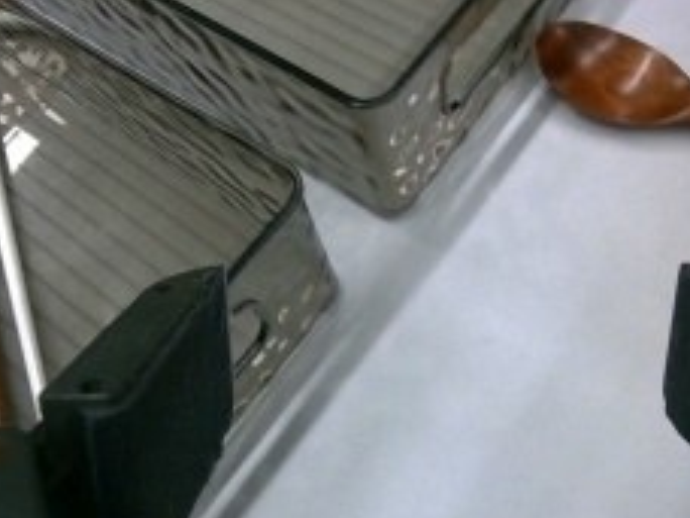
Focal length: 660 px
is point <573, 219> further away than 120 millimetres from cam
yes
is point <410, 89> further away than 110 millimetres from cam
yes
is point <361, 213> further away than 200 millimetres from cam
yes
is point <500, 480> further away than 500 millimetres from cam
no
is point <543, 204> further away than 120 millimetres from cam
yes
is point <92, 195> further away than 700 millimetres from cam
no
